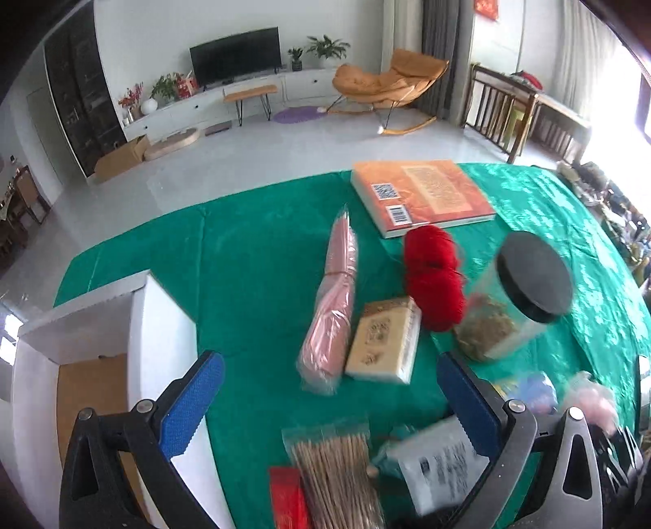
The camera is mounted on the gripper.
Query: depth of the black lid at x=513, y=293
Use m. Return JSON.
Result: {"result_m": 0.149}
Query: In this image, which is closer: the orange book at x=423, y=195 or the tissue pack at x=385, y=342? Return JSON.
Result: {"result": "tissue pack"}
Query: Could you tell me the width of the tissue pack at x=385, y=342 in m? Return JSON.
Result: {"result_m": 0.058}
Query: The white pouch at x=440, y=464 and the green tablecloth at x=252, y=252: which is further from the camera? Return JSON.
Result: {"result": "green tablecloth"}
